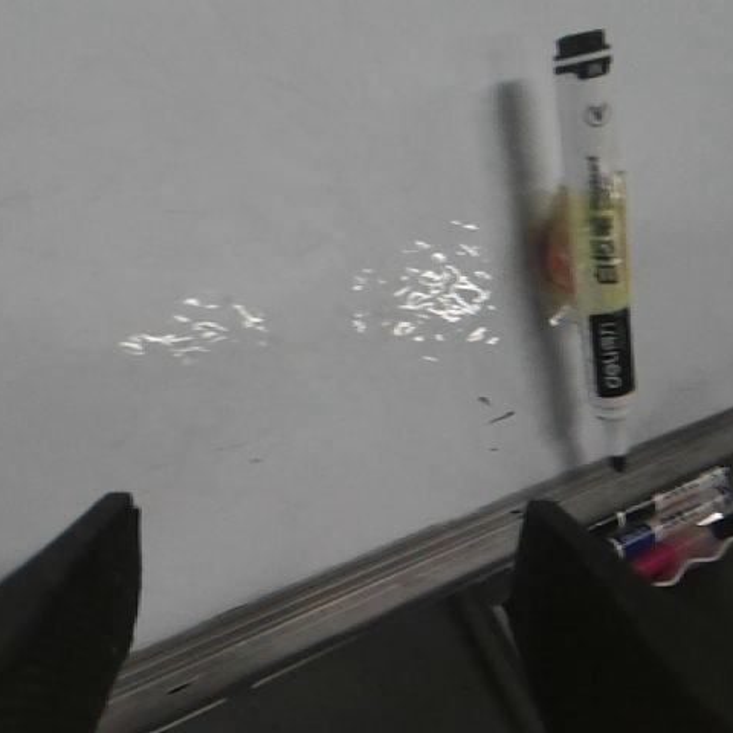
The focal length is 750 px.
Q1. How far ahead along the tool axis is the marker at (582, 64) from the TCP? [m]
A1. 0.120 m.

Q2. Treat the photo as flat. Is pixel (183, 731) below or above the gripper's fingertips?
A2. Below.

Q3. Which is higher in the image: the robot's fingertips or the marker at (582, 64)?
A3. The marker at (582, 64).

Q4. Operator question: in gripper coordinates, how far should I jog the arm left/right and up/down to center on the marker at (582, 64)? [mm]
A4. Right 69 mm, up 68 mm.

